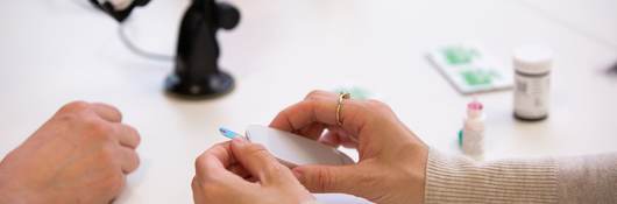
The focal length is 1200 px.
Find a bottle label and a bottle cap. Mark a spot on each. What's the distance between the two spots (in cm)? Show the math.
Bottle label: pixel (531, 96), depth ≈ 97.7 cm
Bottle cap: pixel (533, 60), depth ≈ 96.2 cm
Difference in the image plane ≈ 2.9 cm
Depth difference = 97.7 - 96.2 = 1.5 cm
Straight-line distance = √(difference in the image plane² + depth difference²) = √(2.9² + 1.5²) = 3.3 cm
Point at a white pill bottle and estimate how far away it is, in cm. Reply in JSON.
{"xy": [532, 82], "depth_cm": 96.8}
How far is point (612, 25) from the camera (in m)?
1.155
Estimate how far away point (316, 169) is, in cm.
82.7
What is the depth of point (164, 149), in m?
0.972
